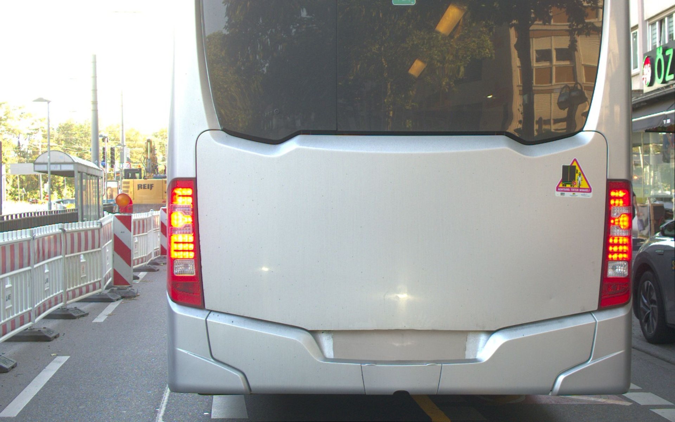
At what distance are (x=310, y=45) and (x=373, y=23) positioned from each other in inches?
13.6

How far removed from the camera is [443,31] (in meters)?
6.26

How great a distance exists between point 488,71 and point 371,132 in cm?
69

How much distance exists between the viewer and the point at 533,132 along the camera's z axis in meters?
6.25

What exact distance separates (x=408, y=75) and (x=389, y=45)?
19cm

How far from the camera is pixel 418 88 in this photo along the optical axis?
6.33 meters

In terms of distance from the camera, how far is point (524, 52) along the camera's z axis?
6.27 meters

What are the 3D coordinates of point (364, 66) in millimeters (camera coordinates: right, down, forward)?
(151, -723, 6269)

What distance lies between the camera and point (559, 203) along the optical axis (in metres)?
6.30

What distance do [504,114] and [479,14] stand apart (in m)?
0.55

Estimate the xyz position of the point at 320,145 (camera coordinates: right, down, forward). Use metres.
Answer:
(-0.08, -0.35, 6.86)

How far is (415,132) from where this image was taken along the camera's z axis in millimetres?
6257

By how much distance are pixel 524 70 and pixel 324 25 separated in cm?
107

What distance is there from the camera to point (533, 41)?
20.5ft

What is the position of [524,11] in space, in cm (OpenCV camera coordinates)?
(98, -101, 625)

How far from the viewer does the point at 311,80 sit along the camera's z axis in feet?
20.7

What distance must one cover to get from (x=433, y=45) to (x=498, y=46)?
339mm

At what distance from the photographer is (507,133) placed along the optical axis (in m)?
6.27
